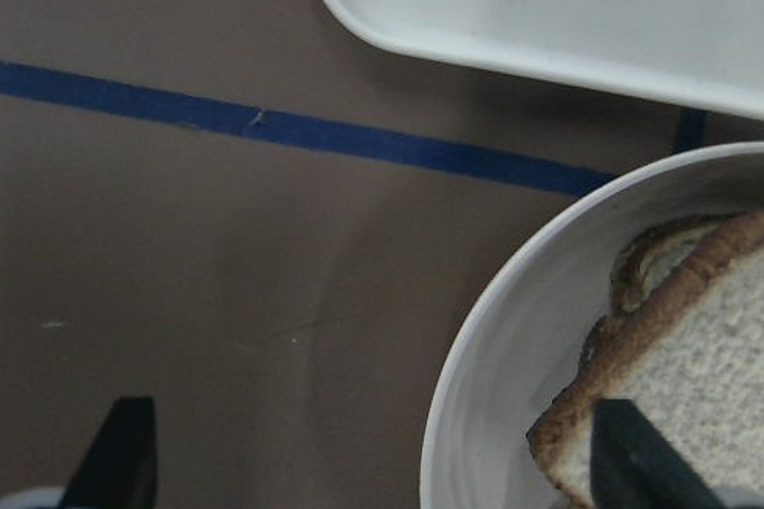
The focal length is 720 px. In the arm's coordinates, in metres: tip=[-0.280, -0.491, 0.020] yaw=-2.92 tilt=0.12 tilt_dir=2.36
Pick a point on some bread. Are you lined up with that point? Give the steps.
Bread: at (704, 356)
Going straight down, the gripper lands at: (351, 351)
Offset right in the picture ≈ 0.083 m
Offset up in the picture ≈ 0.007 m
Picture right, in the arm's axes = (cos(yaw), sin(yaw)) = (cos(-2.92), sin(-2.92)) = (-0.976, -0.220)
Picture up, in the arm's axes = (-sin(yaw), cos(yaw)) = (0.220, -0.976)
Move = offset right * picture right + offset up * picture up = 0.083 * (-0.976, -0.220) + 0.007 * (0.220, -0.976) = (-0.079, -0.025) m
Goal = tip + move = (-0.280, -0.491) + (-0.079, -0.025) = (-0.359, -0.516) m
Length of the move = sqrt((-0.079)^2 + (-0.025)^2) = 0.083 m
Lined up (within 0.02 m)? 0.083 >= 0.02, so no
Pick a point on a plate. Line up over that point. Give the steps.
Plate: at (512, 358)
Going straight down, the gripper lands at: (351, 351)
Offset right in the picture ≈ 0.043 m
Offset up in the picture ≈ -0.002 m
Picture right, in the arm's axes = (cos(yaw), sin(yaw)) = (cos(-2.92), sin(-2.92)) = (-0.976, -0.220)
Picture up, in the arm's axes = (-sin(yaw), cos(yaw)) = (0.220, -0.976)
Move = offset right * picture right + offset up * picture up = 0.043 * (-0.976, -0.220) + (-0.002) * (0.220, -0.976) = (-0.042, -0.008) m
Goal = tip + move = (-0.280, -0.491) + (-0.042, -0.008) = (-0.322, -0.499) m
Length of the move = sqrt((-0.042)^2 + (-0.008)^2) = 0.043 m
Lined up to begin with (within 0.02 m)? 0.043 >= 0.02, so no
